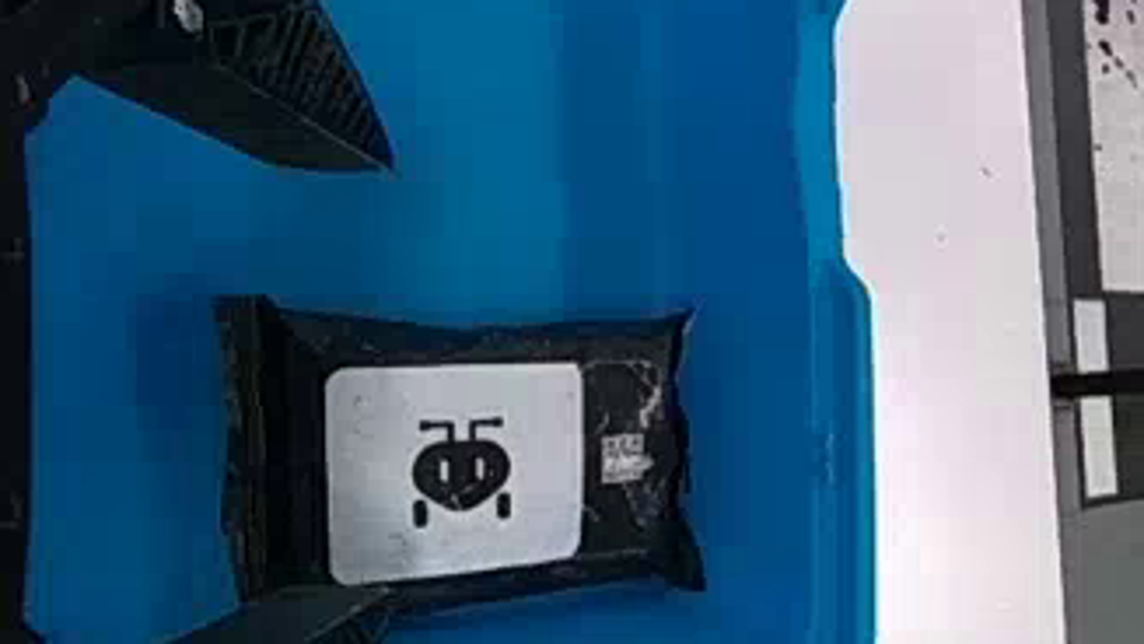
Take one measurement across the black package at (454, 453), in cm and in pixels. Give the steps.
Physical span: about 12.1 cm
Edge pixels: (229, 453), (683, 453)
Apparent span = 683 - 229 = 454 px
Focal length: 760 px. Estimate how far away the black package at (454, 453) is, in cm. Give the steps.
Distance from the camera = focal length * physical span / apparent span = 760 * 12.1 / 454 = 20.3 cm
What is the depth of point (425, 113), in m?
0.232
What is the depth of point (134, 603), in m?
0.189
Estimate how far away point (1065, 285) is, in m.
1.588
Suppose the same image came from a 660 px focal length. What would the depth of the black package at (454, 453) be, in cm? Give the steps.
Distance from the camera = focal length * physical span / apparent span = 660 * 12.1 / 454 = 17.6 cm
